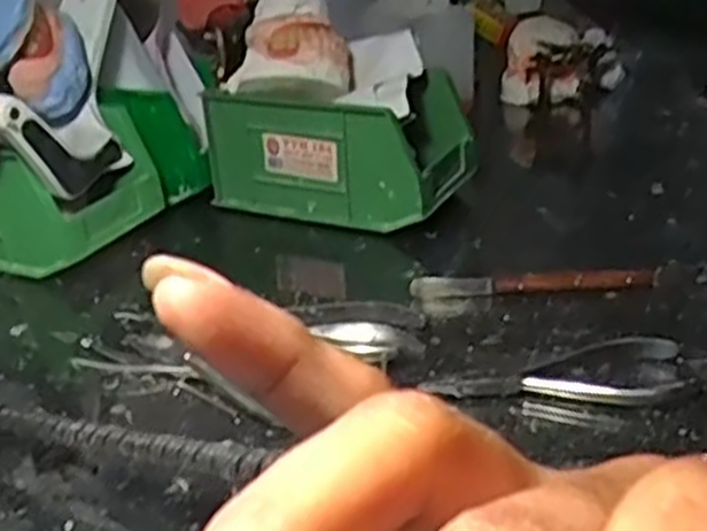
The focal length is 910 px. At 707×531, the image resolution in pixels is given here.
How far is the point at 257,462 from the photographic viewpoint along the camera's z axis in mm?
293

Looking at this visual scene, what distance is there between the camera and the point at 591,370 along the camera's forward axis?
17.61 inches

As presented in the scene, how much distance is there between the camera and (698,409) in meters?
0.412

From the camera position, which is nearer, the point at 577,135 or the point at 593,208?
the point at 593,208

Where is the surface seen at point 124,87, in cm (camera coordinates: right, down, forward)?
(-17.4, -13.4, 68.5)

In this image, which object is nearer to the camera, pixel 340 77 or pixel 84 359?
pixel 84 359

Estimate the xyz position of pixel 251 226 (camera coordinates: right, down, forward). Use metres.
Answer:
(-0.074, -0.028, 0.658)

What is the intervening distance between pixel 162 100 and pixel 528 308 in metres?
0.301

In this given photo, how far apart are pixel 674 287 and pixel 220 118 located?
1.051 feet

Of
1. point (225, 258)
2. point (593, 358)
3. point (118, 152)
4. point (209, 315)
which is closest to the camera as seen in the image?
point (209, 315)

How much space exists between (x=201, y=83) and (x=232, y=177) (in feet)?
0.348

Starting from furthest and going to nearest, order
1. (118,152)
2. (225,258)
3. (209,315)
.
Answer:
(225,258), (118,152), (209,315)

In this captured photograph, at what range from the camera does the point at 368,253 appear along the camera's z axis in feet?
2.023

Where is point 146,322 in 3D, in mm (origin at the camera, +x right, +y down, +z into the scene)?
(-118, 32, 514)

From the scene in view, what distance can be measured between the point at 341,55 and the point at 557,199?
1.054 feet

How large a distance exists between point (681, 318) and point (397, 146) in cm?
20.0

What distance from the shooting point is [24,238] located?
0.568 m

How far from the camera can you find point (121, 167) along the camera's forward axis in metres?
0.612

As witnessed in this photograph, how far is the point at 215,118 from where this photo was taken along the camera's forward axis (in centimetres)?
64.0

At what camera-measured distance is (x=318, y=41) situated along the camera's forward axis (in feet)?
2.006

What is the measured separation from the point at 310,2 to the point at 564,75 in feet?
1.022

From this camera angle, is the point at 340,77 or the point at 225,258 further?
the point at 225,258

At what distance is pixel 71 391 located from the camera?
18.14 inches
